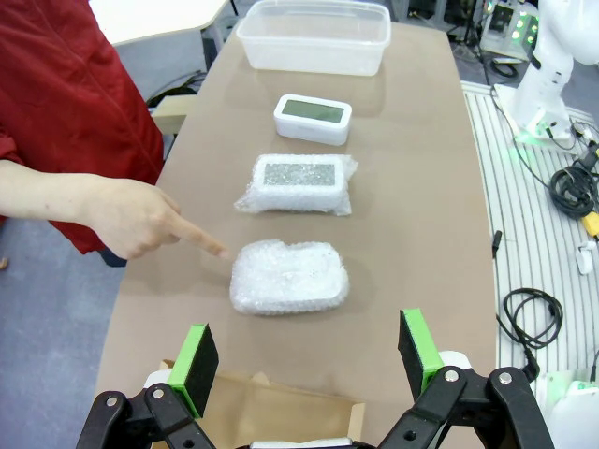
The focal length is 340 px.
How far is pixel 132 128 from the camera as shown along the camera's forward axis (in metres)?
0.638

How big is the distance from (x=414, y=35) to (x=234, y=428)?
38.14 inches

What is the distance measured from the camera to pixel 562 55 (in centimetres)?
55.4

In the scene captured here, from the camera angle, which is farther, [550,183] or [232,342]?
[550,183]

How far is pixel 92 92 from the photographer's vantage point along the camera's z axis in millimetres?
514

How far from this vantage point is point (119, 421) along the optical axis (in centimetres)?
8.4

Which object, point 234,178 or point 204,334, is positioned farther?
point 234,178

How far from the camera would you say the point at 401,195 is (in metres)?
0.555

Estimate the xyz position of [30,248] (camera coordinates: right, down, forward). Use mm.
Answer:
(-1688, 113, 1623)

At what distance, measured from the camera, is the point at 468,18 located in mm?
2117

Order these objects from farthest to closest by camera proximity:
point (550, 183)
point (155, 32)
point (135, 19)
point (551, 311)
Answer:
point (135, 19) > point (155, 32) > point (550, 183) > point (551, 311)

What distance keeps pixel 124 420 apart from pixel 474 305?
496 mm

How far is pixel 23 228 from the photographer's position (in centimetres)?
168.7

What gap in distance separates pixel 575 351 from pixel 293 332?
23.85 inches

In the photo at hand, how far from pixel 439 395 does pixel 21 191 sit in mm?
475

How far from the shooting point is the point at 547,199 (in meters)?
0.692

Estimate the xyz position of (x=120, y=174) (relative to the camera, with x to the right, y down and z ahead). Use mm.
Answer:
(-384, -117, 638)

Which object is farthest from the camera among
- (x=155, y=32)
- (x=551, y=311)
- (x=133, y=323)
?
(x=155, y=32)

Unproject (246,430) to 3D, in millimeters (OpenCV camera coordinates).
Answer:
(-76, 270, 399)

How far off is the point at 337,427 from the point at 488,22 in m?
2.852

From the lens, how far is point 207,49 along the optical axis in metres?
1.708

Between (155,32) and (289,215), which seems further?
(155,32)

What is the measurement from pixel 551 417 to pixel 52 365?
78.24 inches
